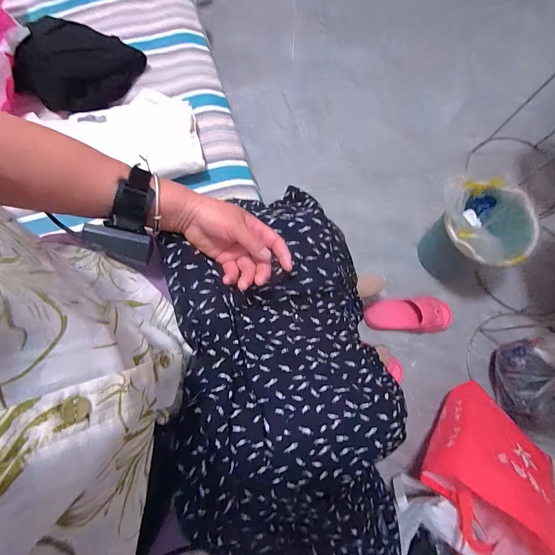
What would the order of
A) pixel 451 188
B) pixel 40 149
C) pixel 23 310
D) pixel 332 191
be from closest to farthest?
pixel 23 310 → pixel 40 149 → pixel 451 188 → pixel 332 191

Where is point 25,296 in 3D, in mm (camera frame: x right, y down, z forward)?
(-131, 10, 154)

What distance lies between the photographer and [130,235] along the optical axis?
0.33 m

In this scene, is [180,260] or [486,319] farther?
[486,319]

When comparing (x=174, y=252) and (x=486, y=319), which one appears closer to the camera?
(x=174, y=252)

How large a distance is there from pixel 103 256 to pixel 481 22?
2158mm

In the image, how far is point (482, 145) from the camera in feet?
4.05

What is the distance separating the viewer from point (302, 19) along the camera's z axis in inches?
59.14

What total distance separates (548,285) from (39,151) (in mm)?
1391

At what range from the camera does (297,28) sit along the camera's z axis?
58.91 inches

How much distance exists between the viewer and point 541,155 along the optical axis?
1.29 meters

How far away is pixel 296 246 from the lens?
1.323ft

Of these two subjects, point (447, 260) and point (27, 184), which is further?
point (447, 260)

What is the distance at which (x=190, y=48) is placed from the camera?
61.4cm

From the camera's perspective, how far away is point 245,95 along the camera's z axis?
3.865 ft

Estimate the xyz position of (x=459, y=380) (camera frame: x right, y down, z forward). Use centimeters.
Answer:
(58.2, 32.9, 94.6)

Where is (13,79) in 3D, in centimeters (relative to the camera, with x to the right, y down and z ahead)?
(-46.0, -34.5, 51.6)

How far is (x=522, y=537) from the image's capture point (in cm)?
67.6

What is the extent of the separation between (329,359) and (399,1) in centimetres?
197.4

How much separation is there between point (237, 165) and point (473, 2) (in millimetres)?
1947

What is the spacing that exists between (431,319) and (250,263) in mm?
762

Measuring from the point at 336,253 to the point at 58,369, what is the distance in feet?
1.16

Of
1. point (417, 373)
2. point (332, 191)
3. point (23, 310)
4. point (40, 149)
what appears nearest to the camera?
point (23, 310)
